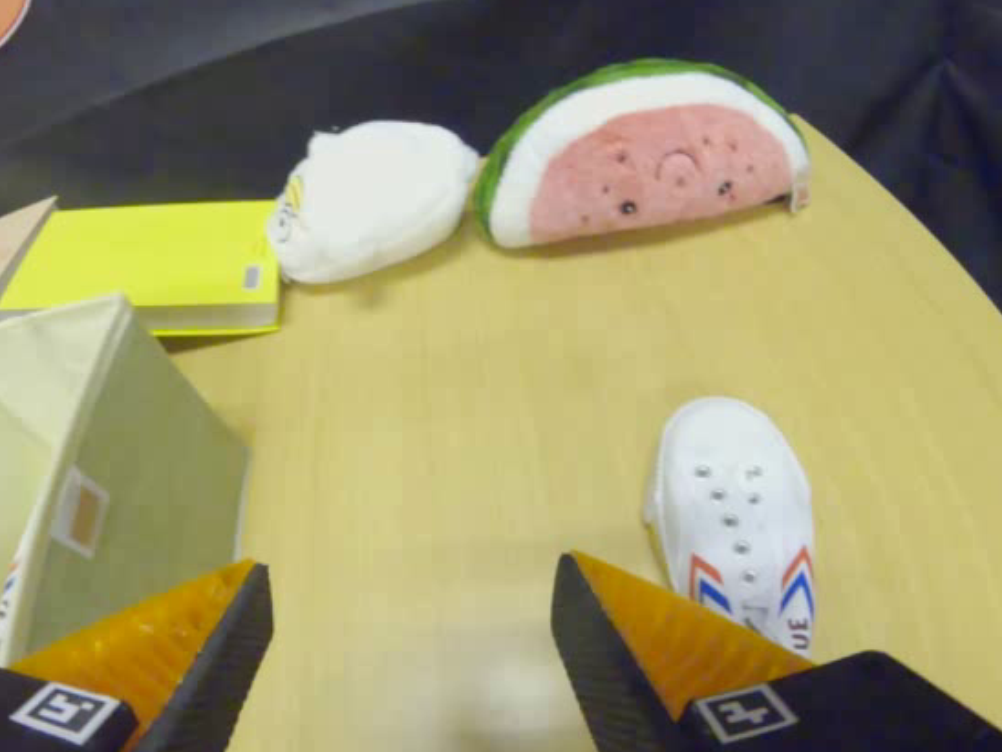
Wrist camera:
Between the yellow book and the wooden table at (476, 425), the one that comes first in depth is the wooden table.
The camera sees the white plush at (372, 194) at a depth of 46.0 centimetres.
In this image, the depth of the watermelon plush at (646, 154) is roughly 41.7 centimetres.
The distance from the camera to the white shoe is 24.4 centimetres.
